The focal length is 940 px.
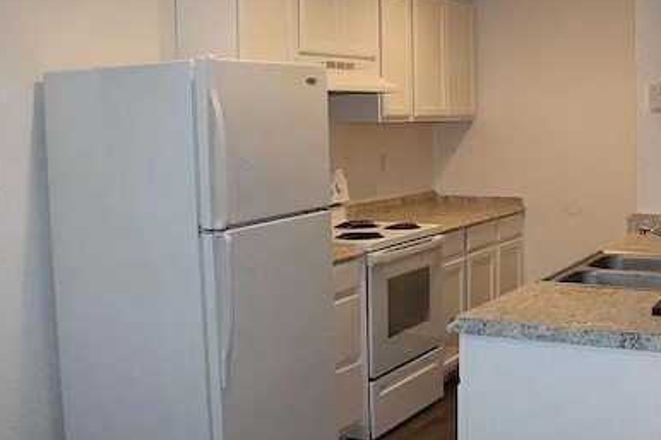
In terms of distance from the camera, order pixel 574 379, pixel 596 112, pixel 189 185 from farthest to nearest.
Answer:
pixel 596 112
pixel 189 185
pixel 574 379

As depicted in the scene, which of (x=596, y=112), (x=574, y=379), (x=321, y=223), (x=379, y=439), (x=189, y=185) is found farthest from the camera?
(x=596, y=112)

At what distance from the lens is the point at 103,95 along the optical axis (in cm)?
313

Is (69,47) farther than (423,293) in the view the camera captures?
No

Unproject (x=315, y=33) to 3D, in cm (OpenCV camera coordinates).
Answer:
(-6, -83, 414)

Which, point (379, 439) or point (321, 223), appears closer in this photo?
point (321, 223)

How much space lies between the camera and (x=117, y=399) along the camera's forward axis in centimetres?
325

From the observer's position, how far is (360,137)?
5.23 m

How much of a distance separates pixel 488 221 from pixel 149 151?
266cm

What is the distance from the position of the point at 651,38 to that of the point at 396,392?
2.03 m

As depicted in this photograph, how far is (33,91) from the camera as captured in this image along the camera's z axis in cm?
329

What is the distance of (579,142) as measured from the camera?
5.55 m

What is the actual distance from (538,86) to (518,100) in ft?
0.50

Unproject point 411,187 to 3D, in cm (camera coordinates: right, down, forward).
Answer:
(50, -20, 580)

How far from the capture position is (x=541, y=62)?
5611 millimetres

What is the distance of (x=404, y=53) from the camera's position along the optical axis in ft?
16.2

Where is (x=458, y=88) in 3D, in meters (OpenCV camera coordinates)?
(0.76, -0.78, 5.55)

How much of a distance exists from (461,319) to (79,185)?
1464 millimetres

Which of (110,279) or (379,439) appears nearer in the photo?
(110,279)

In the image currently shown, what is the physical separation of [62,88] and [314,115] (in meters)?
0.90

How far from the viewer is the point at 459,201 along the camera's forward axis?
19.5 ft

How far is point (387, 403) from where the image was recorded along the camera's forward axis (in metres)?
4.26

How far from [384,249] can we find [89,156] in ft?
4.81
